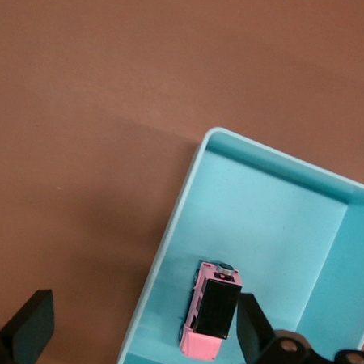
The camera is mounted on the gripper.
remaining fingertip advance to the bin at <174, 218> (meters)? 0.149 meters from the fingertips.
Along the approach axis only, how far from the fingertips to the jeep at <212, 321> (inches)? It's 7.5 inches.
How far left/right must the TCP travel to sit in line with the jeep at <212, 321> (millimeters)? 64 millimeters right, approximately.
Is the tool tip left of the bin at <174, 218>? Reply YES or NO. YES
